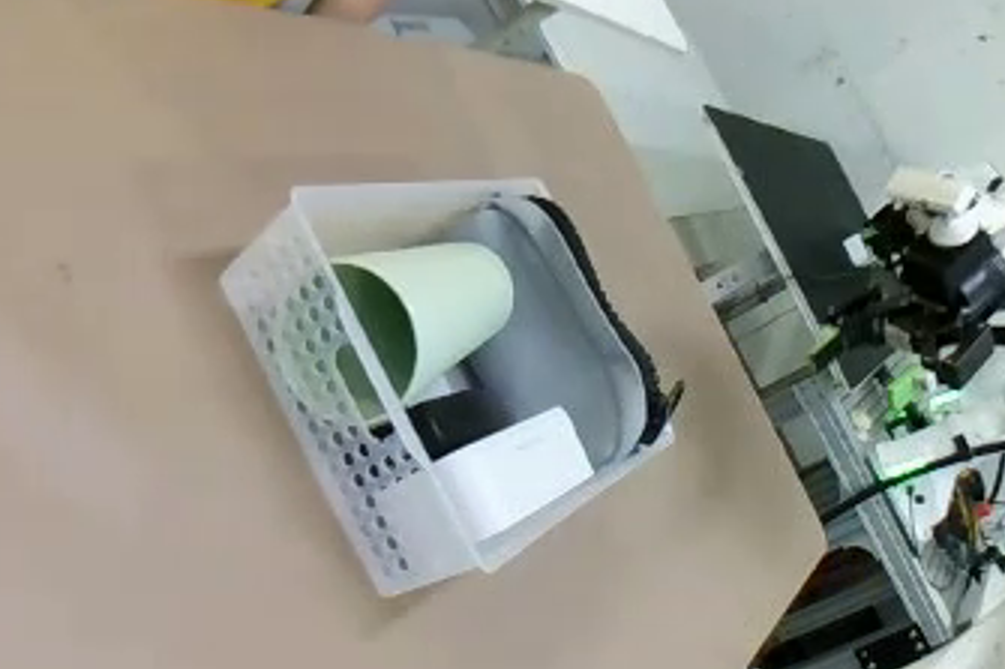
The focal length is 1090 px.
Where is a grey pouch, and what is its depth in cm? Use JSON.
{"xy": [565, 355], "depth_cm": 69.9}
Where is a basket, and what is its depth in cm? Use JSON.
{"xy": [397, 514], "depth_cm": 53.0}
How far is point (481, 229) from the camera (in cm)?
69.4
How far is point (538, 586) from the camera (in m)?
0.682
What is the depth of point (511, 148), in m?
0.927
